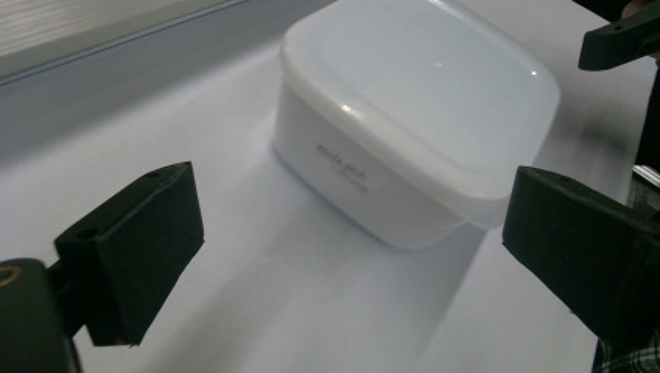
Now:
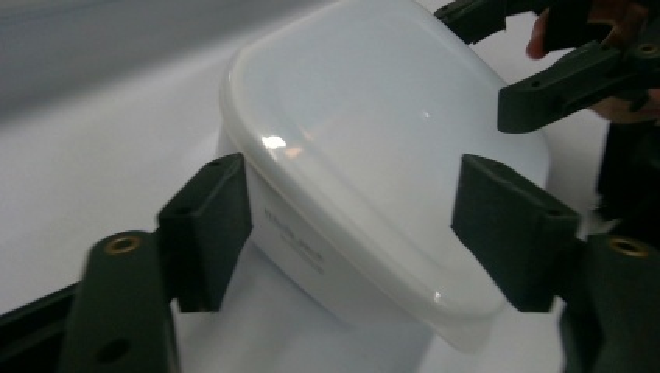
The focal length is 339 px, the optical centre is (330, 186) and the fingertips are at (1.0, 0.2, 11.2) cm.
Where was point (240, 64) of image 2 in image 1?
[292, 37]
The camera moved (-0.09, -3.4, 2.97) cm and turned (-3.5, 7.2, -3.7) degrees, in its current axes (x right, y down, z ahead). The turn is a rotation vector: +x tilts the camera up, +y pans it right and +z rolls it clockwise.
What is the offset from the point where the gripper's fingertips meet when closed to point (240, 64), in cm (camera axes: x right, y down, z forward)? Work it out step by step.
Same point in image 1: (292, 37)
Lens distortion: small
Corrected for the turn = (292, 37) rotated by (3.5, -7.2, 3.7) degrees = (257, 4)
Shift in y = 4 − 64 = -60 px
Pixels from centre = 4 − 186 = -182 px
Depth = (focal length × move down − pixels from centre × move ahead) / shift = (339 × (-3.4) − (-182) × 2.97) / (-60) = (-1152.6 − (-540.54)) / (-60) = -612.06 / (-60) = 10.2 cm
Right of the camera = (x − centre x) × depth / focal length = (240 − 330) × 10.2 / 339 = -2.7 cm
Down from the camera = (y − centre y) × depth / focal length = (64 − 186) × 10.2 / 339 = -3.7 cm
Offset = (right, down, depth) − fingertips = (-2.7, -3.7, 10.2) − (1.0, 0.2, 11.2) = (-3.7, -3.9, -1.0) cm
Between the fingers? no
